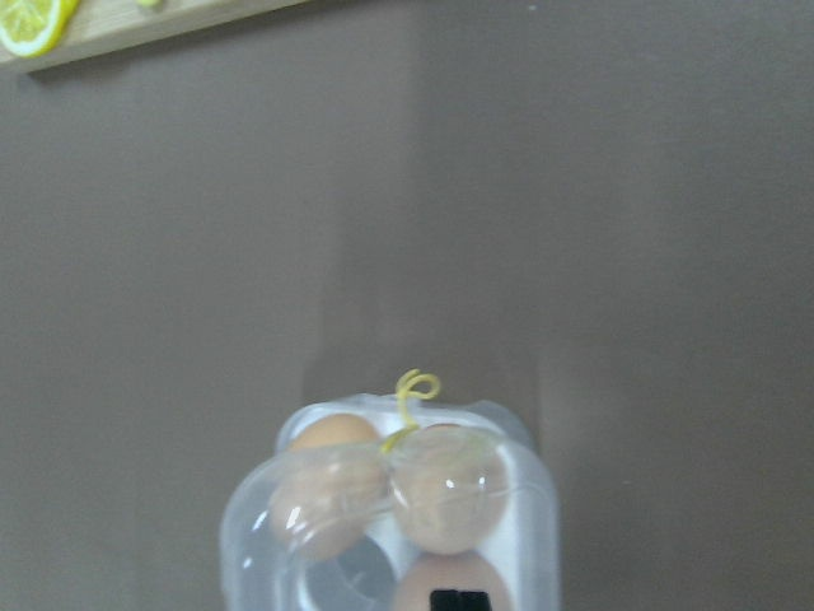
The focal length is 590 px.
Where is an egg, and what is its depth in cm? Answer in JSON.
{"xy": [464, 572], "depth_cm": 21.3}
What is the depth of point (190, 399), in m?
0.312
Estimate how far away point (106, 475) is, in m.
0.339
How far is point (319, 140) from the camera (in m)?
0.275
